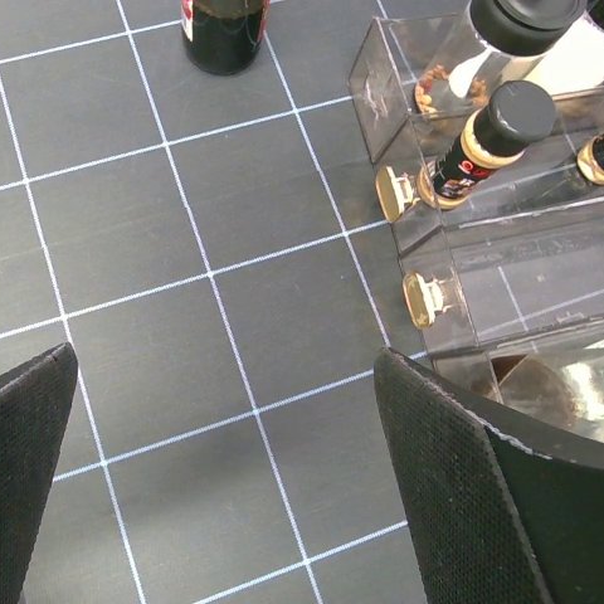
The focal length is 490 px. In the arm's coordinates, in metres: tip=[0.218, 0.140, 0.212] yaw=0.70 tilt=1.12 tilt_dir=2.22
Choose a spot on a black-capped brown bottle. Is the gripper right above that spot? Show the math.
Black-capped brown bottle: at (223, 30)
Going straight down, the gripper lands at: (198, 396)
Gap right in the image ≈ 0.011 m
Gap up in the image ≈ 0.254 m
Image right, in the arm's axes = (cos(yaw), sin(yaw)) = (cos(0.70), sin(0.70)) = (0.765, 0.644)
Image up, in the arm's axes = (-sin(yaw), cos(yaw)) = (-0.644, 0.765)
Move = gap right · image right + gap up · image up = 0.011 · (0.765, 0.644) + 0.254 · (-0.644, 0.765) = (-0.155, 0.201) m
Goal = tip + move = (0.218, 0.140) + (-0.155, 0.201) = (0.063, 0.341) m
Distance to move = √((-0.155)² + 0.201²) = 0.254 m
Lined up (within 0.02 m)? 0.254 ≥ 0.02, so no
